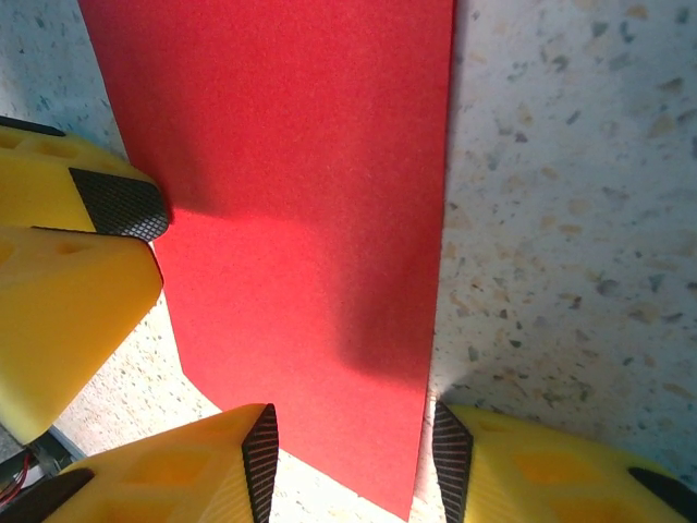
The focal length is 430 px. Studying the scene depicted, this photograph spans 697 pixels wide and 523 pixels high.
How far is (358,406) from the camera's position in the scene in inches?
4.18

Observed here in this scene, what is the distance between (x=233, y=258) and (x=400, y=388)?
5.4cm

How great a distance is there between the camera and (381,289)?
87 millimetres

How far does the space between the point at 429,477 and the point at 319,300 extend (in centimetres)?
5.1

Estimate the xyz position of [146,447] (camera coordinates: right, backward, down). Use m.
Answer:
(-0.034, -0.070, 0.030)

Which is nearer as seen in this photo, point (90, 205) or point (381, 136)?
point (381, 136)

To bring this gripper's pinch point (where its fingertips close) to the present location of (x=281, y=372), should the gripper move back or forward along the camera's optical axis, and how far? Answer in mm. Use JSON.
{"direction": "forward", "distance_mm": 27}

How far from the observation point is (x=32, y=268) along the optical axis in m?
0.07

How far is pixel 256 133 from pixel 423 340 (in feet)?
0.18

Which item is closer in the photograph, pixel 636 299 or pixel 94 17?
pixel 636 299

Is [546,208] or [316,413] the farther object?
[316,413]

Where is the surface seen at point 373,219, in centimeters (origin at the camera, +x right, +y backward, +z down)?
(0.4, -8.1, -0.9)

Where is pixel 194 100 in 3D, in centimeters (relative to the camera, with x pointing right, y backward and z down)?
(-3.6, -9.7, -3.8)

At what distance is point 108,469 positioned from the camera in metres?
0.06

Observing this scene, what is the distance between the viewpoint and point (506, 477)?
0.197 ft

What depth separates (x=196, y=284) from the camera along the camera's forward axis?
0.421 feet

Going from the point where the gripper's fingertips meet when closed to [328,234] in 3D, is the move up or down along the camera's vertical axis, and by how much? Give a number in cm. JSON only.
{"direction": "up", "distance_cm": 4.1}

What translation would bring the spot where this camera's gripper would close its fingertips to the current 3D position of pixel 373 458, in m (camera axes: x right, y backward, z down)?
(0.005, -0.019, 0.016)

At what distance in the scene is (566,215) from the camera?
2.43 inches

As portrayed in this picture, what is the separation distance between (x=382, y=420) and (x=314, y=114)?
7.1 centimetres

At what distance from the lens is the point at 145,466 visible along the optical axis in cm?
6.6

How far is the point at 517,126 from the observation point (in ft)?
0.20

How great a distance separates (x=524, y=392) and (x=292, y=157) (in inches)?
2.51

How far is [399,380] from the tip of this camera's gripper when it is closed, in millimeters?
13

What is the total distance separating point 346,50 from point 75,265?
62 mm
